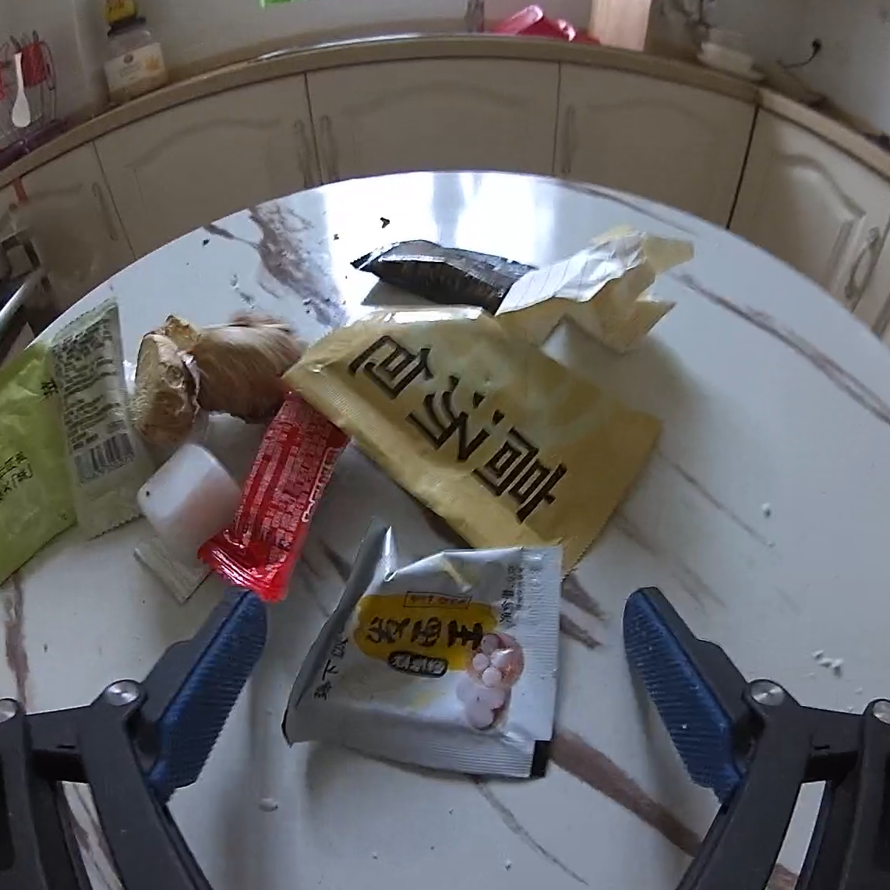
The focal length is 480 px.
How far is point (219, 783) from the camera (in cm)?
9.5
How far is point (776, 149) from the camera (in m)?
0.612
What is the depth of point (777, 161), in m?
0.624
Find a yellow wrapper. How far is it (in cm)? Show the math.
Location: (499, 437)
Edges: (329, 335), (612, 511)
Size in pixels = sqrt((612 - 329)^2 + (511 - 335)^2) = 333 px
Real size ≈ 10.5 cm
Depth = focal length * real size / size in pixels = 480 * 10.5 / 333 = 15.1 cm
